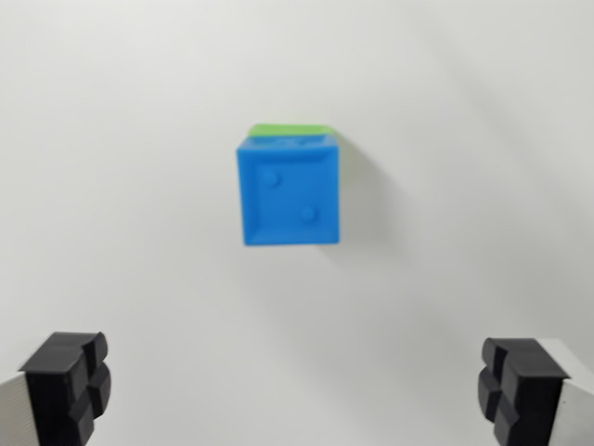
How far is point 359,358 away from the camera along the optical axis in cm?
39.2

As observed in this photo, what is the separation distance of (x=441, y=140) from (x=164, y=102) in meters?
0.199

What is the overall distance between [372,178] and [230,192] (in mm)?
106

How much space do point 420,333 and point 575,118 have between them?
7.77 inches

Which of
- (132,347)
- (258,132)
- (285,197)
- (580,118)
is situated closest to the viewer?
(285,197)

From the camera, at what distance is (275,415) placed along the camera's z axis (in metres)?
0.407

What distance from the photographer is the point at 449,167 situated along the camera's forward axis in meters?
0.347

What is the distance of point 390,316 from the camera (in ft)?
1.250

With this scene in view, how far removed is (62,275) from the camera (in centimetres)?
36.8

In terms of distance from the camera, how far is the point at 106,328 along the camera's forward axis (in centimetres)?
38.1

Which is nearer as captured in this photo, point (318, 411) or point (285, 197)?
point (285, 197)

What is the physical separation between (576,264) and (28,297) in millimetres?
430

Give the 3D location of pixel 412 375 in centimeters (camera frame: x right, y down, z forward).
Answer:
(9.0, 12.7, 39.6)

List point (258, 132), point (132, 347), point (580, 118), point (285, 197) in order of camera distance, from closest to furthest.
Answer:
point (285, 197)
point (258, 132)
point (580, 118)
point (132, 347)

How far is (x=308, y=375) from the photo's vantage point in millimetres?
396

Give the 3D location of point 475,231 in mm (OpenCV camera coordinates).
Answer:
(130, 5, 361)

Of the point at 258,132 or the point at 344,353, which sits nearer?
the point at 258,132

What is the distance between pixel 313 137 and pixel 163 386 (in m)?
0.253

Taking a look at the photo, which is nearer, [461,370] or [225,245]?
[225,245]

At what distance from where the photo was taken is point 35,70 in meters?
0.323

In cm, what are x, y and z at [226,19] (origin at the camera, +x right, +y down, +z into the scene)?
(-5.2, -13.7, 31.6)

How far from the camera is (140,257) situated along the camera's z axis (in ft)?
1.196

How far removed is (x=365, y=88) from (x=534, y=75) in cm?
11.7
